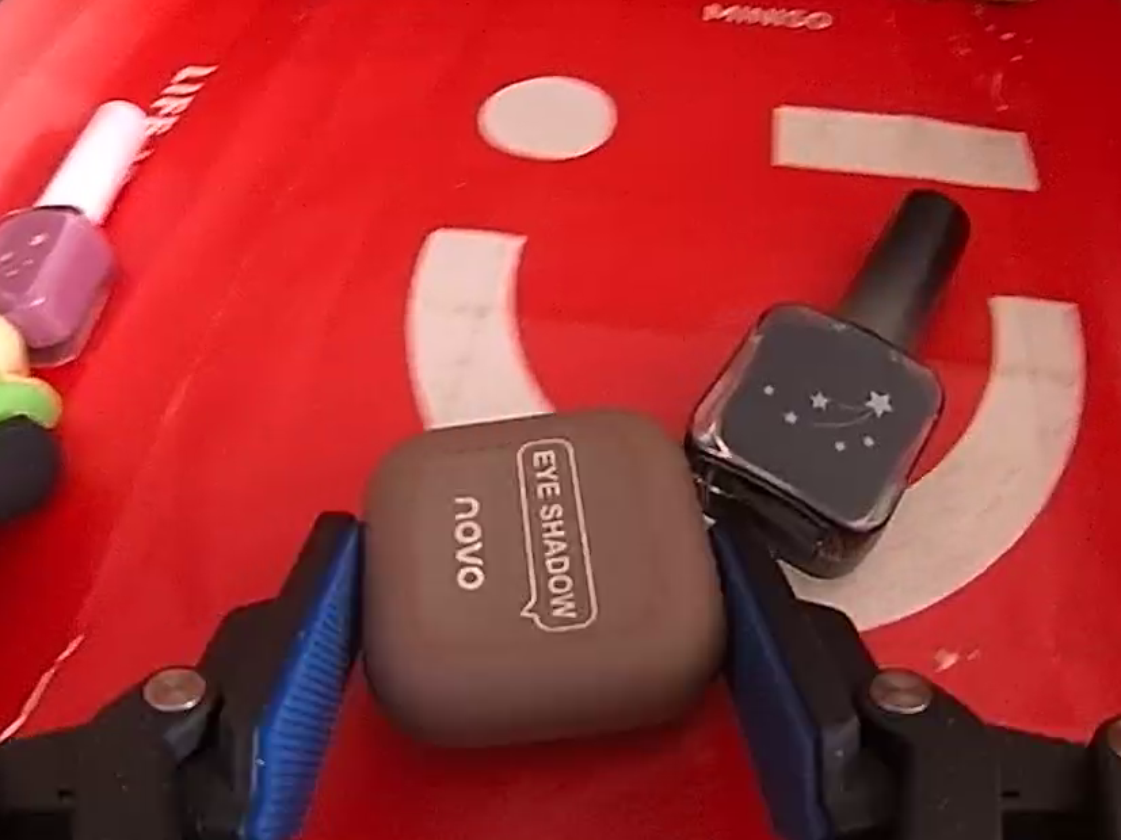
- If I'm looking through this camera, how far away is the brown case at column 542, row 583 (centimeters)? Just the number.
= 10.2
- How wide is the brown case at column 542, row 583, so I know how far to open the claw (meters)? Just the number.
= 0.046
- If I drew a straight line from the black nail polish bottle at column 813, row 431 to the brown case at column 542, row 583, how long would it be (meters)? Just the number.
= 0.047
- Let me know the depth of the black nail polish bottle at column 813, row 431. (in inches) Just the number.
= 4.6
